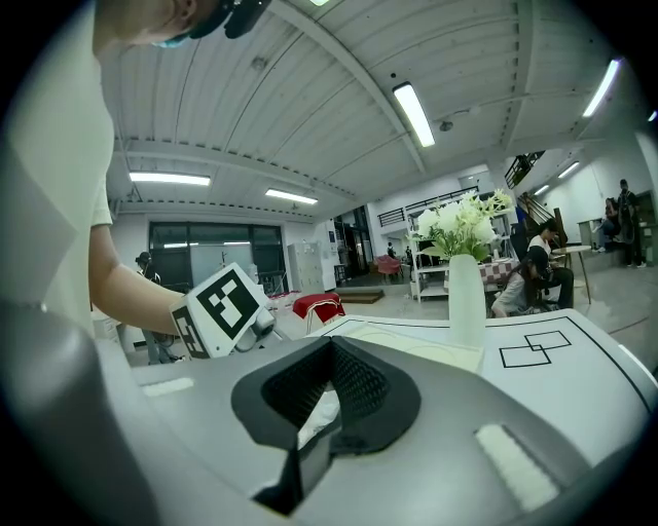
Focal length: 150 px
| point (317, 220) to point (323, 140) depth separation (centimetres) | 267 |
| point (305, 255) rearward offset from point (374, 178) (centimetres) | 111 |
| depth reading for point (380, 268) (centimetres) | 419 |
